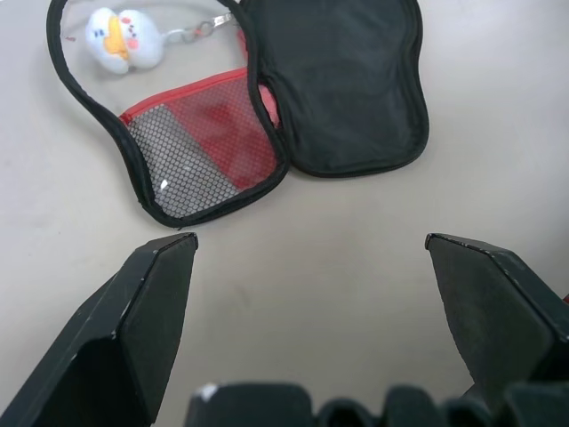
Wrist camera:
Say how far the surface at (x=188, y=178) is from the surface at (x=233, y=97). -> about 4.5 centimetres
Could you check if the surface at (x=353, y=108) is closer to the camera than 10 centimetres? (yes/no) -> no
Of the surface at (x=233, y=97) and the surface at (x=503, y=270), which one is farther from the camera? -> the surface at (x=233, y=97)
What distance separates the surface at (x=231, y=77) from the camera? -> about 16.8 centimetres
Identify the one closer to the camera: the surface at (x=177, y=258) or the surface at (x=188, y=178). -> the surface at (x=177, y=258)
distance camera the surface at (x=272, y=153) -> about 16.5 centimetres
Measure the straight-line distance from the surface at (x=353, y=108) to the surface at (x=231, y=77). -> about 6.7 centimetres
